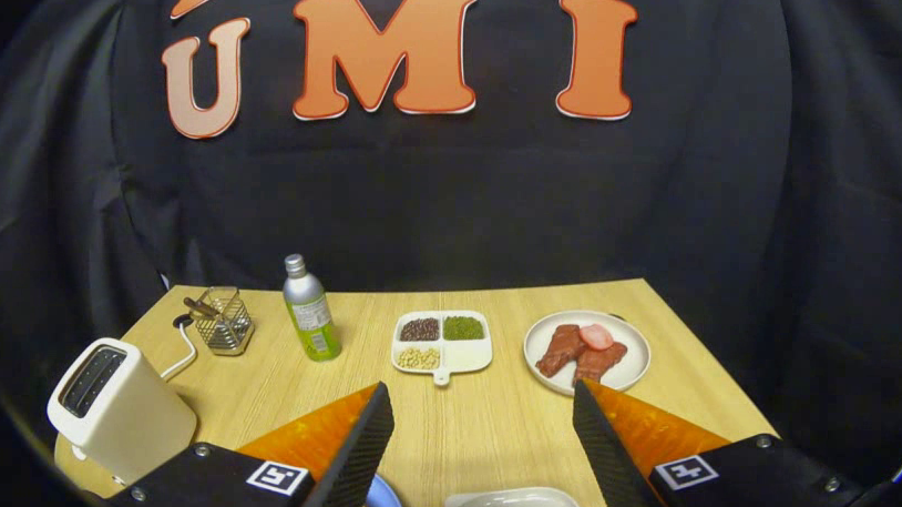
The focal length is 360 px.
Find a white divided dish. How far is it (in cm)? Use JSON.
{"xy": [465, 355], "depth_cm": 54.7}
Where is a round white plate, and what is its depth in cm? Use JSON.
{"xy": [623, 374], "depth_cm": 50.6}
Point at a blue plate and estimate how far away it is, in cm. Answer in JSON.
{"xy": [387, 505], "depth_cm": 27.2}
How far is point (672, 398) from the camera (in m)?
0.44
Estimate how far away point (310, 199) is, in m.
0.74
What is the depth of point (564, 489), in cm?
31.6
